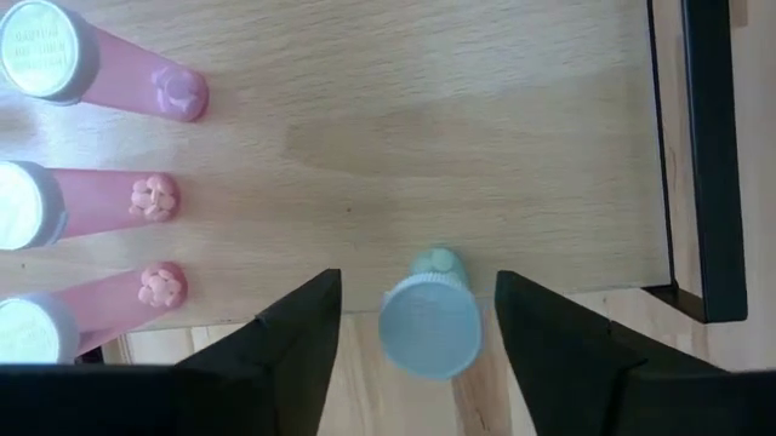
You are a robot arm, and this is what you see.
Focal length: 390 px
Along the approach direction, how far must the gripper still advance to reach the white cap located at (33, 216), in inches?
0.4
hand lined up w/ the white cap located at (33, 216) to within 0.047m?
No.
